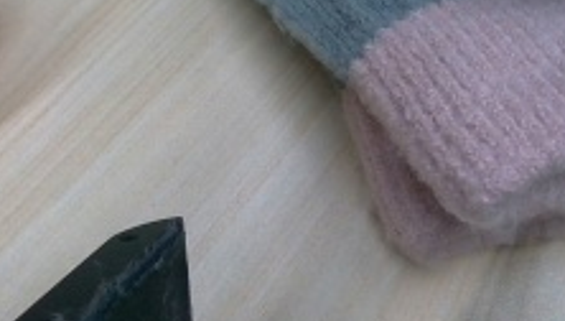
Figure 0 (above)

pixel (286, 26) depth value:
157 millimetres
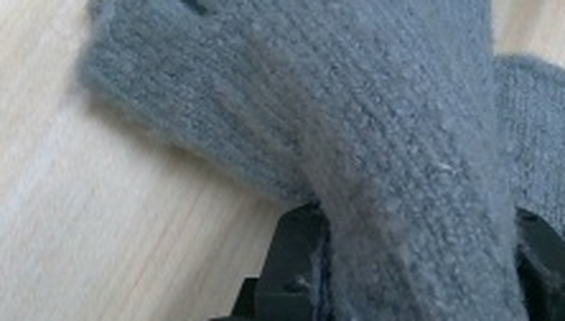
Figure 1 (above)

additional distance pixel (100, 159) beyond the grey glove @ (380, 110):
34 millimetres
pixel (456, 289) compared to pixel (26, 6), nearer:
pixel (456, 289)
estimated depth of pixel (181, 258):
112 millimetres
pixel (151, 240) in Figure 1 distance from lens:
113 millimetres
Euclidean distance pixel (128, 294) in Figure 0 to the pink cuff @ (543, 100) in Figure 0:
89 millimetres
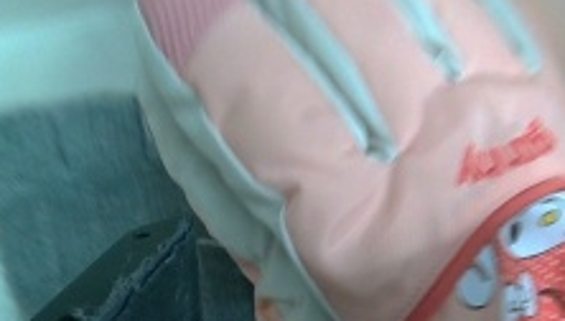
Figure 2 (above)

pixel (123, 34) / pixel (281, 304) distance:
124 millimetres
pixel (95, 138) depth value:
204 millimetres
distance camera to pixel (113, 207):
198 millimetres
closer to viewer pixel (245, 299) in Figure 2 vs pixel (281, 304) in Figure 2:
pixel (281, 304) in Figure 2
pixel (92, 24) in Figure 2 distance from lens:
213 millimetres
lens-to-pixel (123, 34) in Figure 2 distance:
217 millimetres
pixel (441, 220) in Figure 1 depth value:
76 millimetres
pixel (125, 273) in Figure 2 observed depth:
78 millimetres
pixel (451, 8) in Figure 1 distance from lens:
111 millimetres
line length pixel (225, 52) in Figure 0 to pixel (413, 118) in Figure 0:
69 millimetres
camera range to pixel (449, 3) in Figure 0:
132 millimetres
